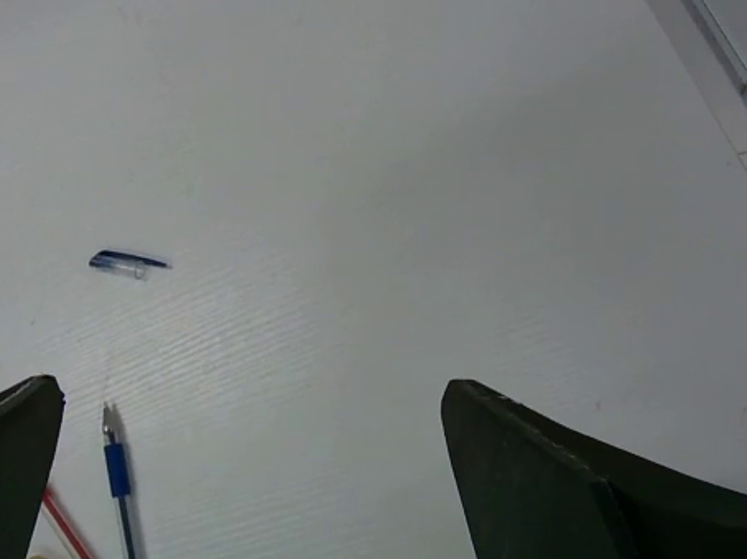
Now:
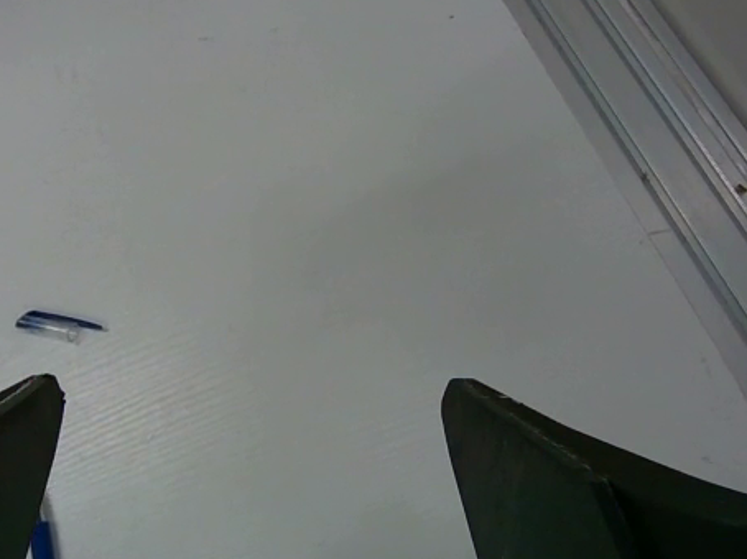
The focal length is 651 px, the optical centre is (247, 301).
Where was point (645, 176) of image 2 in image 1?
[745, 87]
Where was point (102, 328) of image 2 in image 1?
[167, 265]
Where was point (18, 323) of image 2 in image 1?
[91, 262]
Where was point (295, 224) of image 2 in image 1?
[351, 158]
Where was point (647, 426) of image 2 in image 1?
[719, 362]
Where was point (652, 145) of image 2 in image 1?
out of view
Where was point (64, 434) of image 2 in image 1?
[134, 365]
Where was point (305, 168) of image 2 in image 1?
[362, 99]
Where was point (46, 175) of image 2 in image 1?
[113, 119]
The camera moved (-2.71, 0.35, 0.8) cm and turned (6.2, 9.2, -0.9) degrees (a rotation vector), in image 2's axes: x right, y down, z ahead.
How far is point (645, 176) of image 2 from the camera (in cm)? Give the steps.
Same point in image 1: (745, 87)
Lens distortion: too large to triangulate
Depth by eye ≈ 36.2 cm
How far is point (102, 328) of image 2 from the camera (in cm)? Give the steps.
Same point in image 1: (167, 265)
Lens distortion: small
Corrected for the turn = (167, 265) rotated by (-6.2, -9.2, 0.9) degrees = (58, 334)
Parallax in x = 58 - 102 = -44 px
Pixels from centre = 58 - 247 = -189 px
Depth = (focal length × move right - pixels from centre × move ahead) / parallax = (651 × (-2.71) - (-189) × 0.8) / (-44) = (-1764.21 - (-151.2)) / (-44) = -1613.01 / (-44) = 36.7 cm
